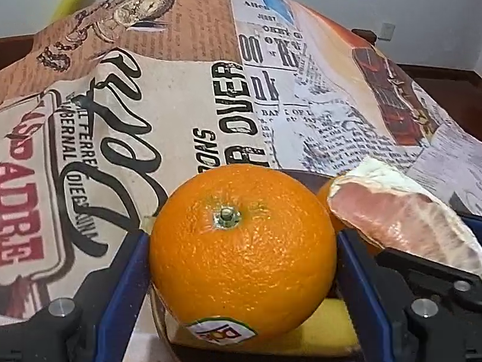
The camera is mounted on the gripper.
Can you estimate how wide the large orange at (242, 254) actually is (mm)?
58 mm
